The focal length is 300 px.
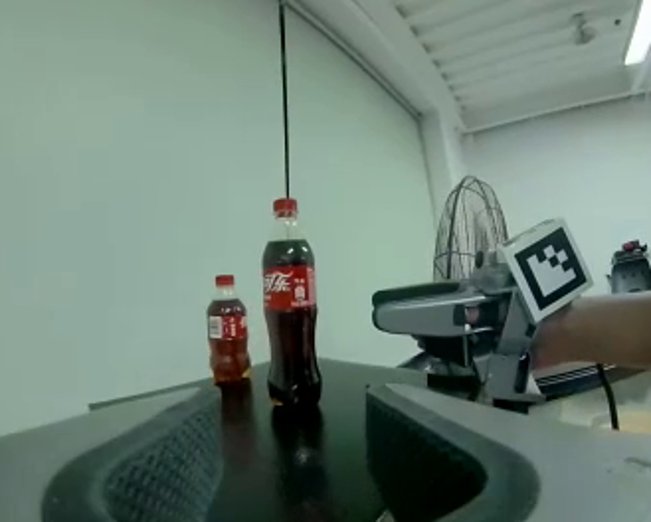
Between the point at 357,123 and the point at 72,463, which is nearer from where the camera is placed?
the point at 72,463

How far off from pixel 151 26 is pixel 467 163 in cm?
325.3

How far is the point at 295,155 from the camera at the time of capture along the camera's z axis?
1.143 meters

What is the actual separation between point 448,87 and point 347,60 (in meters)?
1.500

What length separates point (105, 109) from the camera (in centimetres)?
57.6

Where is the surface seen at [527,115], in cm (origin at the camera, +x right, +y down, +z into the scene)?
(215.5, -149.0, 264.5)

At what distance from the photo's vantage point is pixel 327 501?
0.166m

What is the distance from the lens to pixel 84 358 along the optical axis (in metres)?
0.534

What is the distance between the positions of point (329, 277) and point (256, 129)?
66.9 centimetres

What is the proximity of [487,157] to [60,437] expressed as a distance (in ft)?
12.002

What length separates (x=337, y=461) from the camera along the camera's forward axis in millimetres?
214

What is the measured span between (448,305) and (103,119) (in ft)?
2.693

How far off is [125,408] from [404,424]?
0.307 ft

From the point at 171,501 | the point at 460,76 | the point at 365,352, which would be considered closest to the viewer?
the point at 171,501

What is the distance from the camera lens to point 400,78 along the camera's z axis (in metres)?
1.930

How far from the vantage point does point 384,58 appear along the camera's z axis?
5.575 ft

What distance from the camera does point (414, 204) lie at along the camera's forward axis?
84.53 inches

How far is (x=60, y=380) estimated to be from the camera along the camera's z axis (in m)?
0.486

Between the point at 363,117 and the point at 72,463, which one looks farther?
the point at 363,117

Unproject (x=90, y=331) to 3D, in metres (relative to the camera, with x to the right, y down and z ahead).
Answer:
(-0.525, 0.167, 0.551)

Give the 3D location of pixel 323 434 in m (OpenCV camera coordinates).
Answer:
(0.000, 0.162, 0.260)

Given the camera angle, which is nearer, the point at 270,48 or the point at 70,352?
the point at 70,352

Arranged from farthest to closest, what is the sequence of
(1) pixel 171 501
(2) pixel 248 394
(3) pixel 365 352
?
(3) pixel 365 352 → (2) pixel 248 394 → (1) pixel 171 501
